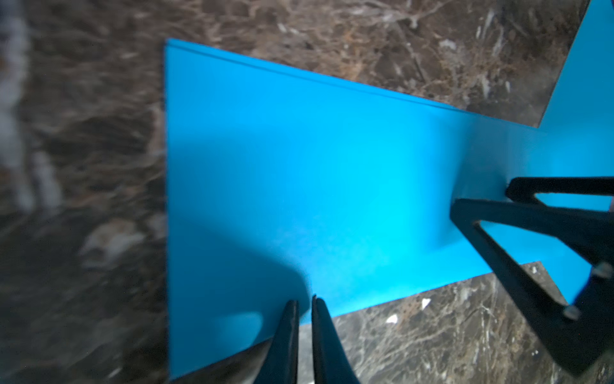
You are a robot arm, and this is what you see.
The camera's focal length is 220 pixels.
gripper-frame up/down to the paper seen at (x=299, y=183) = Up 46 mm.
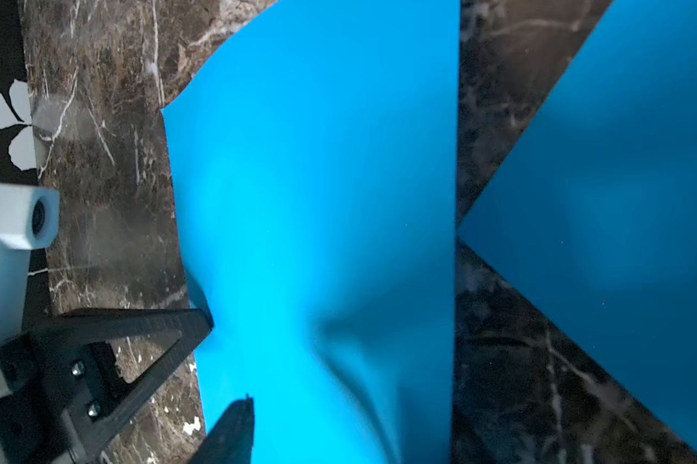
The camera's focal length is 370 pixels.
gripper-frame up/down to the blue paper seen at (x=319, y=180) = Up 31 mm.
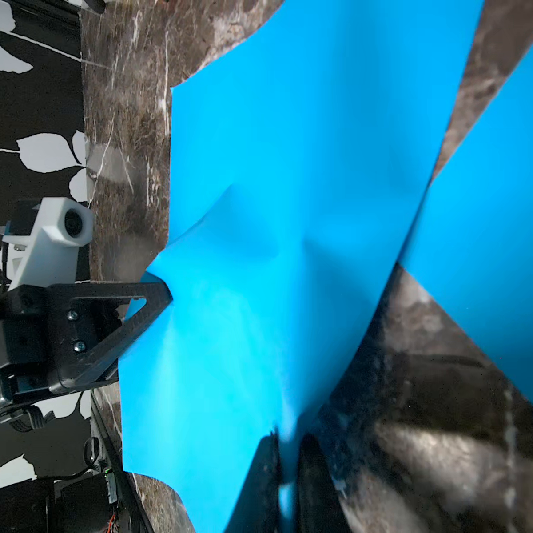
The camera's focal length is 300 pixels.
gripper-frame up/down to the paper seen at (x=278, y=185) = Up 64 mm.
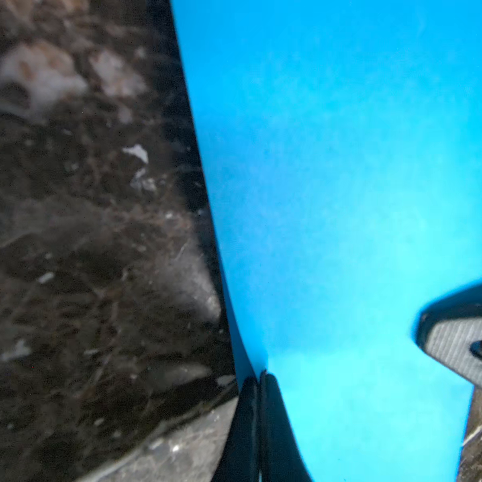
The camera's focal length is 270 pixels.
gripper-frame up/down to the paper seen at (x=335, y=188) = Up 63 mm.
